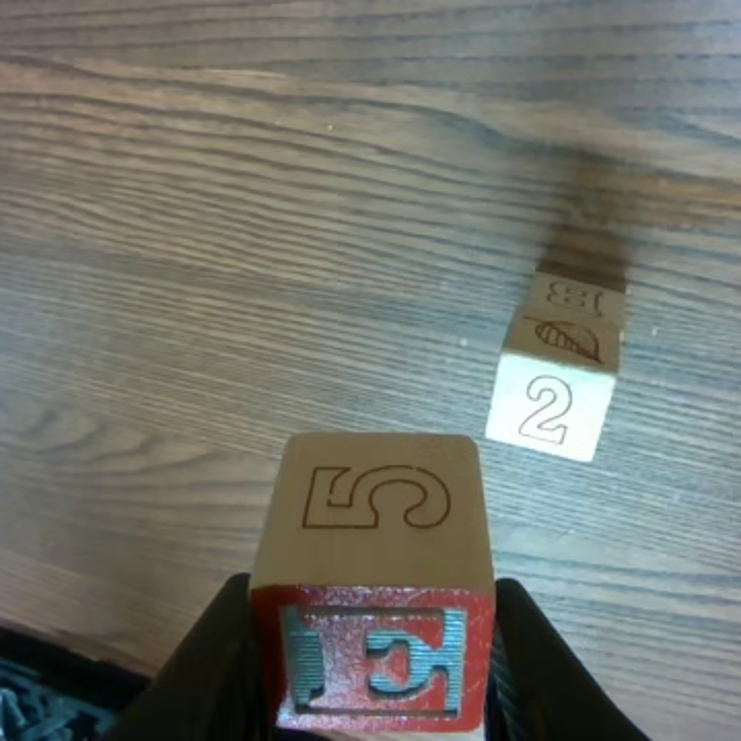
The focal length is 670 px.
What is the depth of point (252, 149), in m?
0.232
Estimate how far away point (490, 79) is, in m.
0.198
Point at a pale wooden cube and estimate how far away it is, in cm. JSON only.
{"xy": [373, 575], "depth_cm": 7.9}
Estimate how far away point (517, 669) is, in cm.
7.1
